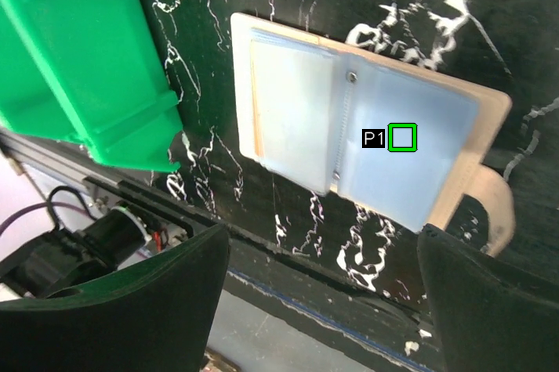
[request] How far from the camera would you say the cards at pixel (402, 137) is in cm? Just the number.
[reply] 18.7
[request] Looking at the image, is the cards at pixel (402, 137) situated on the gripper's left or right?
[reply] right
